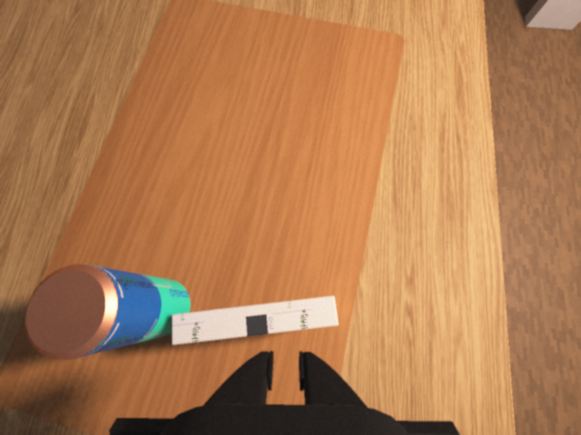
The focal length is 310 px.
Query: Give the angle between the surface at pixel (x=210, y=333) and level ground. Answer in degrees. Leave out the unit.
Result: 0
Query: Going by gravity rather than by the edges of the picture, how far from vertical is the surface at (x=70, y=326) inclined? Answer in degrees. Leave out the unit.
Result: 90
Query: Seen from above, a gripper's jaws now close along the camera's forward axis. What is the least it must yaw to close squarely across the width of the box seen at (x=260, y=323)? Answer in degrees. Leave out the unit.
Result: 6
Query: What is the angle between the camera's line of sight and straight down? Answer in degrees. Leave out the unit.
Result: 16
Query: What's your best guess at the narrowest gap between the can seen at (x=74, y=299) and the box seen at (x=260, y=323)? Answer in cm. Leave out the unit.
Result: 0.5
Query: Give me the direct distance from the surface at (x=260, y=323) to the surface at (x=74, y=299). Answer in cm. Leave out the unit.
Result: 12.3
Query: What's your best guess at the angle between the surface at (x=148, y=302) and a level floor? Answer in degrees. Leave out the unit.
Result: 90
